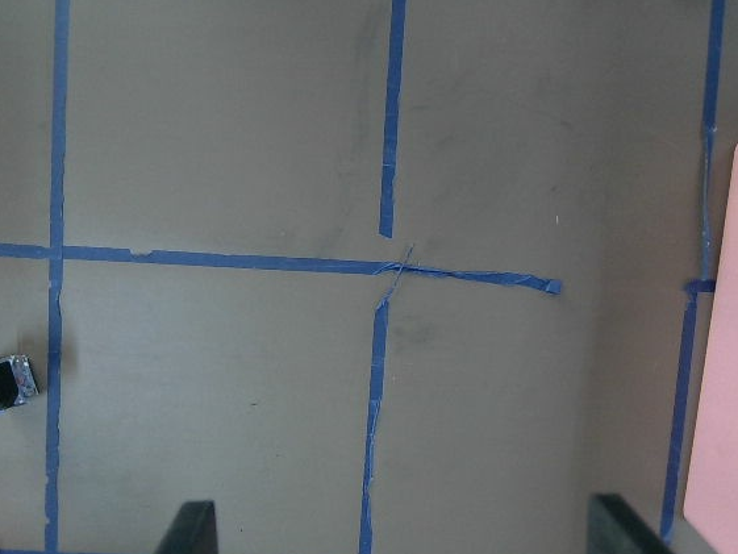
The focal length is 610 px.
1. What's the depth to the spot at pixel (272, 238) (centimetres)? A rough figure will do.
Roughly 45 cm.
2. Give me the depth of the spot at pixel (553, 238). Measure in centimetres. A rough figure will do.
Depth: 46 cm.
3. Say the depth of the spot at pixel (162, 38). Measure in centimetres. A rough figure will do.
The depth is 44 cm.
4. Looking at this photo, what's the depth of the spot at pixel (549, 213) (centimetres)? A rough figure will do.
46 cm from the camera.
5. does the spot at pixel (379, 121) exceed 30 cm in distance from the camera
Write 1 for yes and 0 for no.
1
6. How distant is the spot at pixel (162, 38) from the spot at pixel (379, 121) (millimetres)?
It's about 167 mm.
